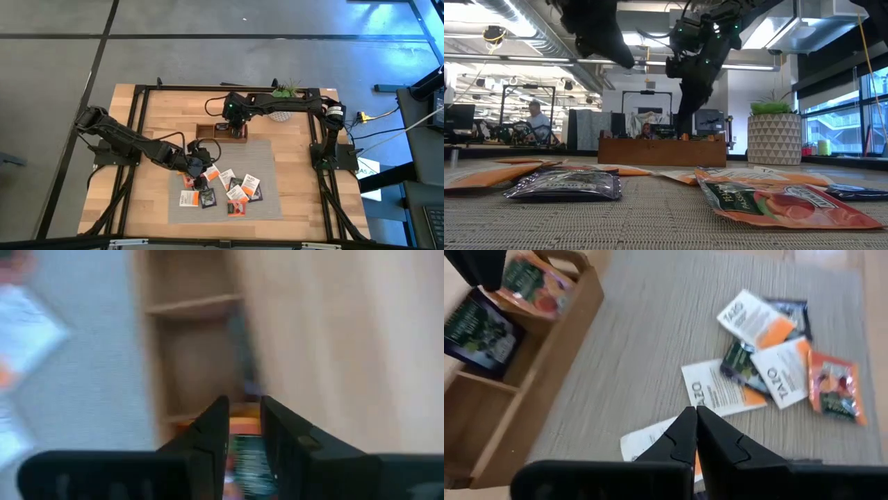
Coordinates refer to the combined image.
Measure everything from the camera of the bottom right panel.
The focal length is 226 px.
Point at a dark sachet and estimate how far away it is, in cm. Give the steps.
Position in the image: (475, 329)
Endpoints: (466, 362), (497, 307)
Span in the image = √((497 - 466)² + (362 - 307)²) = 63 px
Physical span ≈ 6.1 cm
Distance = focal length · physical span / span in the image = 226 · 6.1 / 63 = 21.9 cm
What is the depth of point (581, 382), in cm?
25.3
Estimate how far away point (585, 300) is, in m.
0.256
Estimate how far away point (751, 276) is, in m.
0.319
